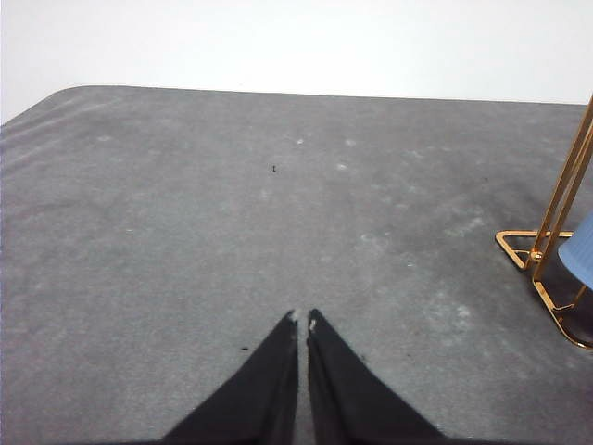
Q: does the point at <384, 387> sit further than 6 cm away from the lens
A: Yep.
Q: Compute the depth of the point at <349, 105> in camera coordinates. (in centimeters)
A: 68 cm.
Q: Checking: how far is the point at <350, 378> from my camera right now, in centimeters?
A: 8 cm.
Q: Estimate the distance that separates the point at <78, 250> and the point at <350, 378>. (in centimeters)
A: 32 cm.
